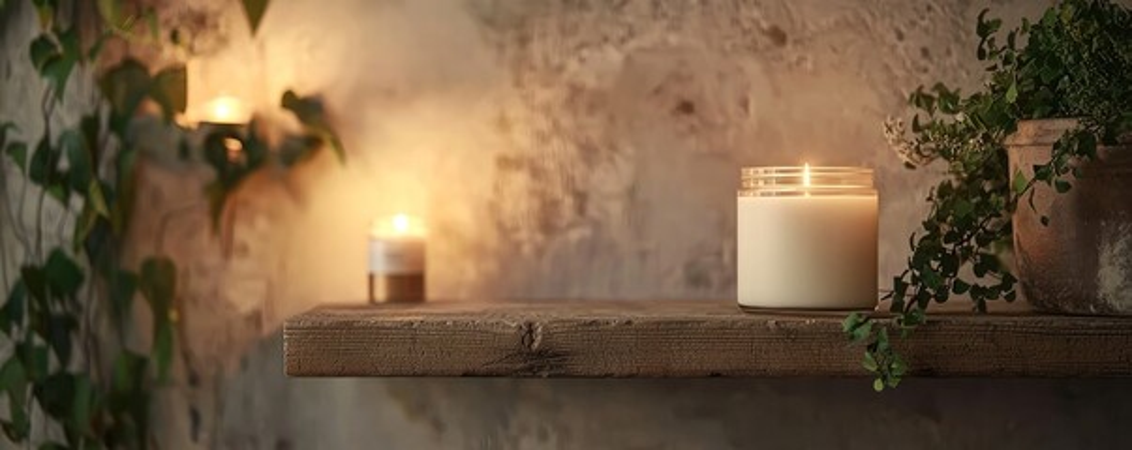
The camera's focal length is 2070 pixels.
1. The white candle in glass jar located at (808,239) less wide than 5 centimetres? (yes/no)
No
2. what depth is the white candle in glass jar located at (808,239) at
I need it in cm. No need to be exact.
Roughly 128 centimetres
